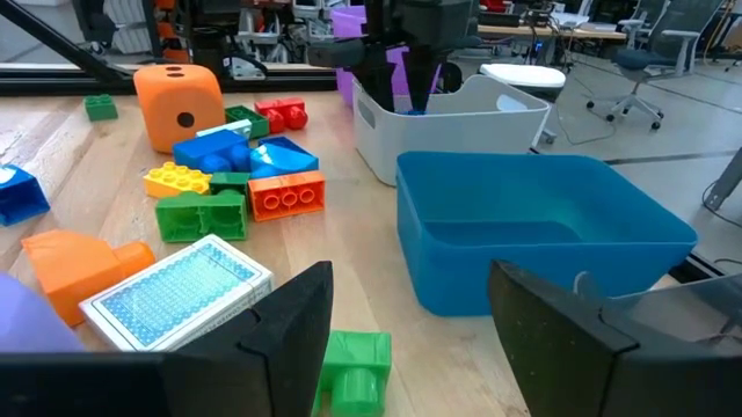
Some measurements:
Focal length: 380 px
Q1. How far sideways must you move the gripper to be aligned with the green brick located at (354,365) in centimeters?
A1. Left by 2.0 centimeters.

Q2. I'd like the distance from the camera to the green brick located at (354,365). Measure in centimeters.
A2. 18.6 centimeters.

Q3. camera view, up or down, to get the fingers pointed at the green brick located at (354,365)
A3. Down.

